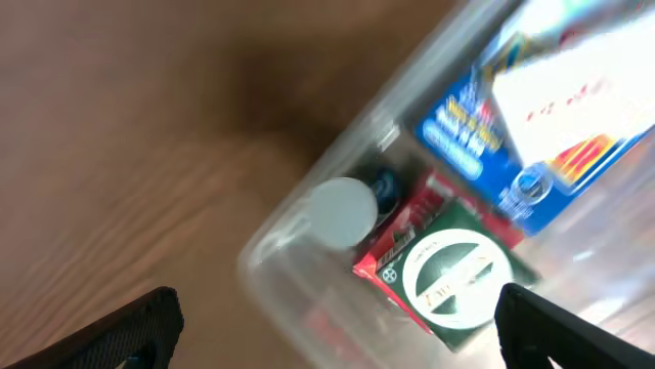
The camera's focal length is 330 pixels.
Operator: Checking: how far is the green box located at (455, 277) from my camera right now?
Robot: approximately 18.2 centimetres
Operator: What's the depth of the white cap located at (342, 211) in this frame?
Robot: approximately 14.5 centimetres
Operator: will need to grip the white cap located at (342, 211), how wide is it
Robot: approximately 3.1 centimetres
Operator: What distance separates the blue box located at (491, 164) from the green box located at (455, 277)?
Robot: approximately 7.4 centimetres
